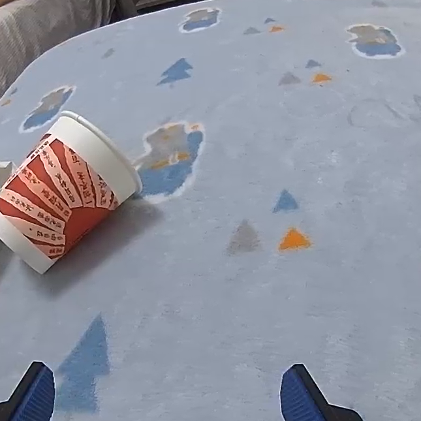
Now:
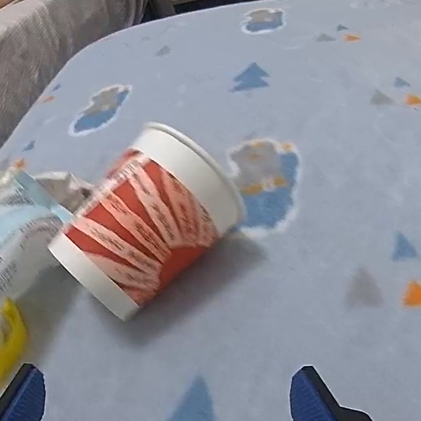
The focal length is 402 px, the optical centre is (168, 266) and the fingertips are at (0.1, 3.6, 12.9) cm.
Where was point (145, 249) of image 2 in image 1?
[50, 210]
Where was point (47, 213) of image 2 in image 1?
out of view
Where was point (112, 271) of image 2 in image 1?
[26, 229]
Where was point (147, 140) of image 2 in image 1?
[57, 124]
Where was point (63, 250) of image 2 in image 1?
out of view
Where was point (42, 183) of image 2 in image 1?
out of view
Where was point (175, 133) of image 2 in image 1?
[78, 118]
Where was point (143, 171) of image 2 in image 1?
[50, 149]
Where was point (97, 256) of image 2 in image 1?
[14, 218]
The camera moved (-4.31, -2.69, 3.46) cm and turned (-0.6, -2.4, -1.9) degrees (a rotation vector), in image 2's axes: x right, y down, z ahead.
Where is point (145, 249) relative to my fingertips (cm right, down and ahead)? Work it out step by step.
Match in image 1: (50, 210)
Lens distortion: small
Corrected for the turn = (50, 210) rotated by (0.6, 2.4, 1.9) degrees = (70, 203)
Parallax in x = 70 - 145 = -75 px
Pixels from centre = 70 - 168 = -98 px
Depth = (focal length · move right - pixels from centre · move ahead) / parallax = (402 · (-4.31) - (-98) · 3.46) / (-75) = (-1732.62 - (-339.08)) / (-75) = -1393.54 / (-75) = 18.6 cm
Right of the camera = (x - centre x) · depth / focal length = (145 - 168) · 18.6 / 402 = -1.1 cm
Down from the camera = (y - centre y) · depth / focal length = (249 - 266) · 18.6 / 402 = -0.8 cm
Offset = (right, down, depth) - fingertips = (-1.1, -0.8, 18.6) - (0.1, 3.6, 12.9) = (-1.2, -4.4, 5.7) cm
Would the fingertips close on that exact spot? no
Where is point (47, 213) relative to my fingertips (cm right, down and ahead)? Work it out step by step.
Match in image 1: out of view, so can't triangulate
Depth ≈ 21.3 cm
Right of the camera ≈ -6.7 cm
Down from the camera ≈ -3.0 cm
Offset = (right, down, depth) - fingertips = (-6.7, -3.0, 21.3) - (0.1, 3.6, 12.9) = (-6.8, -6.6, 8.4) cm
Would the fingertips close on that exact spot? no
